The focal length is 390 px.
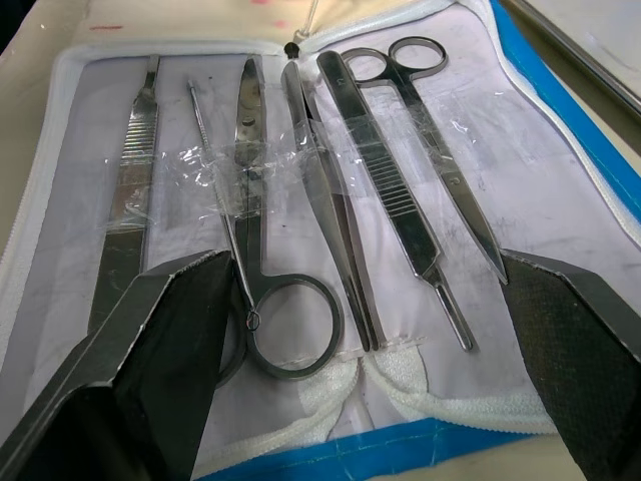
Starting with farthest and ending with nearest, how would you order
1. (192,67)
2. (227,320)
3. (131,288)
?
(192,67)
(227,320)
(131,288)

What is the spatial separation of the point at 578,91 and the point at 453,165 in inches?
2.50

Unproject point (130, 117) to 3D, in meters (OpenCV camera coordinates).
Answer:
(-0.065, -0.041, 0.135)

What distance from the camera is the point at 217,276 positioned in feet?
0.313

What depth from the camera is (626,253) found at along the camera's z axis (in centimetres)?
9.9

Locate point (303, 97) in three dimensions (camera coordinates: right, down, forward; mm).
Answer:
(-6, -48, 136)

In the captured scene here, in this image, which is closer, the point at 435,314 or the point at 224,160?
the point at 435,314

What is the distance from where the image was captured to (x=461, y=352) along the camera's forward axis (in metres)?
0.088

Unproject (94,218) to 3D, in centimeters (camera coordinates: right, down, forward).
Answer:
(-6.3, -0.5, 11.0)

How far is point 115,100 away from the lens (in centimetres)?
14.1

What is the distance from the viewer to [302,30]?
0.543 ft

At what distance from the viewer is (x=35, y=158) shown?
12.5cm

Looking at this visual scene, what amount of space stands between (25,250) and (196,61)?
93 millimetres

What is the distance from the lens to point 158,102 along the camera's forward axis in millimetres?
140

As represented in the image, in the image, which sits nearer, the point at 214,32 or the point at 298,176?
the point at 298,176

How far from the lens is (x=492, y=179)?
0.115 meters

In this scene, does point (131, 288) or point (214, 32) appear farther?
point (214, 32)

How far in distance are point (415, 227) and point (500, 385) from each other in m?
0.043

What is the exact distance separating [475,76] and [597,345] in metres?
0.111

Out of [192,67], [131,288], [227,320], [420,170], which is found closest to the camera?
[131,288]

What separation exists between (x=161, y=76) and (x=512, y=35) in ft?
0.456

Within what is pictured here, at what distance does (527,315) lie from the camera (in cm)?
8.8

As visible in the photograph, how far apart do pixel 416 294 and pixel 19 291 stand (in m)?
0.099
